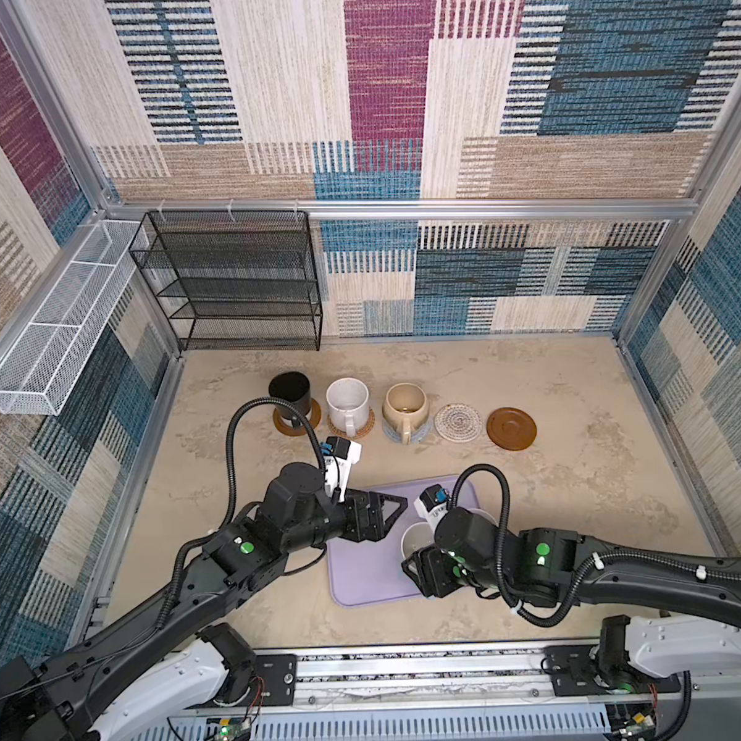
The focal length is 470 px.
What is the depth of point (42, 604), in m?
0.783
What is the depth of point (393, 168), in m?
0.910
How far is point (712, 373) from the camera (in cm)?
94.0
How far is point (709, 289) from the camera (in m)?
0.940
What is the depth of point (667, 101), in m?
0.825
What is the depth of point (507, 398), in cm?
111.8
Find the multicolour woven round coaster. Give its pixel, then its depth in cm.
(456, 422), 105.5 cm
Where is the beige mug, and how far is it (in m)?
(406, 404), 1.036 m
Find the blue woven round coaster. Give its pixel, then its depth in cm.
(417, 435), 103.6 cm
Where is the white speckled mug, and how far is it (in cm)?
(347, 399), 103.9 cm
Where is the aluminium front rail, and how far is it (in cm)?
(333, 693), 74.1 cm
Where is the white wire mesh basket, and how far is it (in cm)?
(36, 373), 71.4 cm
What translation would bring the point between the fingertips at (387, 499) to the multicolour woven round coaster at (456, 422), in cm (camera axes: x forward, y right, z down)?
30.4, 15.8, -9.8
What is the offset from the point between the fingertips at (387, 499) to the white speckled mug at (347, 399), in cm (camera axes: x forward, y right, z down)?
28.8, -8.6, -15.0
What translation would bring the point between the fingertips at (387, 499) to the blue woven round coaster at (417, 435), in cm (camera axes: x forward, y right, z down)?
28.5, 7.0, -7.1
